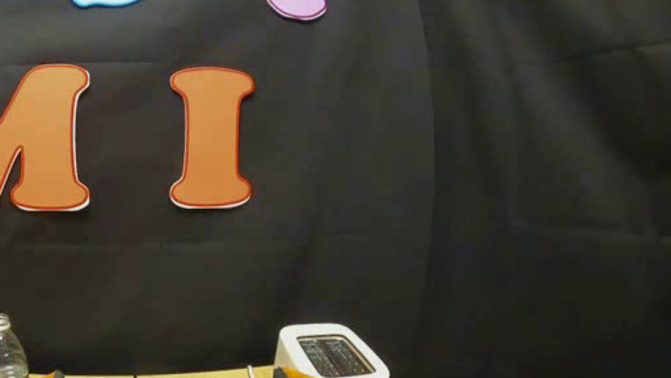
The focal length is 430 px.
How far away does the surface at column 351, row 63 sit from the point where this was shot (metres)?
=> 0.943 m
Find the distance between the surface at column 258, row 163 and the camera. Answer in metres.
=> 0.844 m
is the camera less than 1 m away from the surface at column 58, row 334
=> Yep
which is nearer, the surface at column 362, row 309 or the surface at column 110, row 5
=> The surface at column 110, row 5
In terms of depth, which comes first from the camera: the surface at column 85, row 194 or the surface at column 345, row 323?
=> The surface at column 85, row 194
